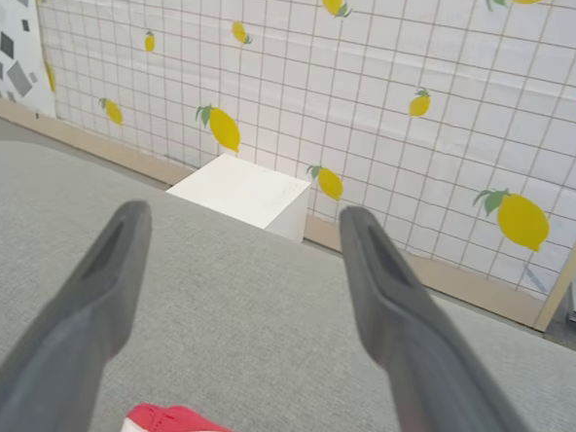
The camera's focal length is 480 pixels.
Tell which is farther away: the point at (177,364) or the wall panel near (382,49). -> wall panel near (382,49)
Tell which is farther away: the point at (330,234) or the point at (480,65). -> point at (330,234)
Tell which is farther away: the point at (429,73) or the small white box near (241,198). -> small white box near (241,198)
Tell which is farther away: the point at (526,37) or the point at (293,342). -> point at (526,37)
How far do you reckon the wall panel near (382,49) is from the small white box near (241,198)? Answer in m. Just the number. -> 0.365
